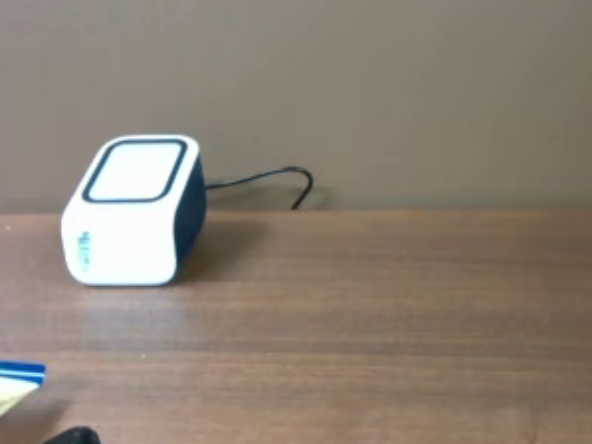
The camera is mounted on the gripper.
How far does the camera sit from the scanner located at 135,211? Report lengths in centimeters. Its depth is about 52.1 cm.
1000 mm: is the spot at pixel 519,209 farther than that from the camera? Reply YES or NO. NO
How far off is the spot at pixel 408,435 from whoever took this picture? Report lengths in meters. Approximately 0.348 m.
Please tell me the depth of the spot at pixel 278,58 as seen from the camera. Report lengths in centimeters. Roughly 59.3 cm from the viewpoint.
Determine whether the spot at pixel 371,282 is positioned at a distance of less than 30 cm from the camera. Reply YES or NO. NO
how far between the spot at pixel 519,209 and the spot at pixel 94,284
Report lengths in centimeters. Around 38.5 cm, point to point.
